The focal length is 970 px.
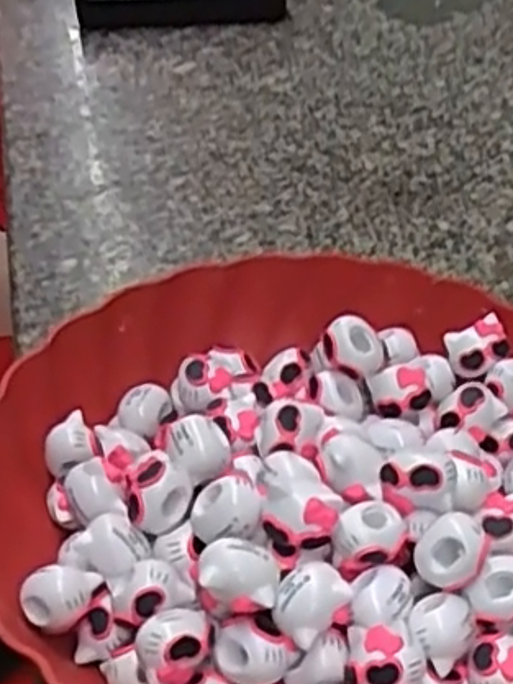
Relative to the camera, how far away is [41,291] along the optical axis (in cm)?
53.1

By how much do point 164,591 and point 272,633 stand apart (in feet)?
0.126

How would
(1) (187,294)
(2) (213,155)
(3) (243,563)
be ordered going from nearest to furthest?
(3) (243,563) < (1) (187,294) < (2) (213,155)

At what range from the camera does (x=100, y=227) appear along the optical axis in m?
0.577

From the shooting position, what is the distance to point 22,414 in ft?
1.267

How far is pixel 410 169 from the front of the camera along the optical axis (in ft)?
2.068

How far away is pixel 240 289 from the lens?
45.2 centimetres

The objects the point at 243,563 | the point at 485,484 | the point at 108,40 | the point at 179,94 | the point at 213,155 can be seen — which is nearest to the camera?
the point at 243,563

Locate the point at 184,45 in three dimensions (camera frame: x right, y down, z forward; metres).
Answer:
(-0.056, -0.233, 0.810)

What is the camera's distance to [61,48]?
2.563ft

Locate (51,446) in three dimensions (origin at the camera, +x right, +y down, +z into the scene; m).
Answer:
(-0.080, 0.042, 0.386)

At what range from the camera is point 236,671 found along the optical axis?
30.2cm

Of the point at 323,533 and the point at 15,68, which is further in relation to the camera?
the point at 15,68

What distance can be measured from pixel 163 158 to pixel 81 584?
1.235 ft

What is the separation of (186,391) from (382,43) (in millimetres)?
492

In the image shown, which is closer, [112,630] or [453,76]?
[112,630]

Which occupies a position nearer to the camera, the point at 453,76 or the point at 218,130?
the point at 218,130

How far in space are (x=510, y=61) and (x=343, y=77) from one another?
0.440 feet

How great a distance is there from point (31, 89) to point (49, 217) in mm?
208

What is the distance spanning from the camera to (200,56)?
792mm

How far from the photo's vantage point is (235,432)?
37.5 centimetres

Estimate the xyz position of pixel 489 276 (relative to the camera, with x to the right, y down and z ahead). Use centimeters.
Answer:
(12.9, -3.6, 53.6)

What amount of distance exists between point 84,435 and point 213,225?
22.6cm
